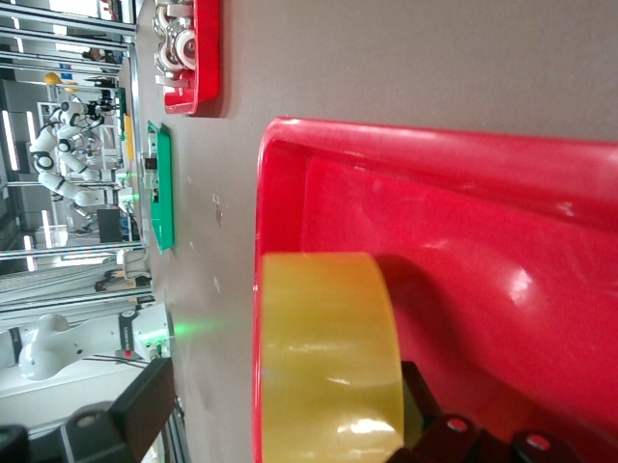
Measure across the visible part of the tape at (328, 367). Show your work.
Physical size: about 4.9 cm
Edges: (258, 358), (400, 358)
Size in pixels = 400 - 258 = 142 px
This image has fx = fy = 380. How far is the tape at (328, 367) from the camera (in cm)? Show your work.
Distance = focal length * physical size / size in pixels = 380 * 4.9 / 142 = 13.1 cm
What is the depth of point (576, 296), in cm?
11.3
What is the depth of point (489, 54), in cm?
13.4
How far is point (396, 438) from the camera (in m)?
0.126
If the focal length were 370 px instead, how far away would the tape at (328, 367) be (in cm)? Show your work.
Distance = focal length * physical size / size in pixels = 370 * 4.9 / 142 = 12.8 cm
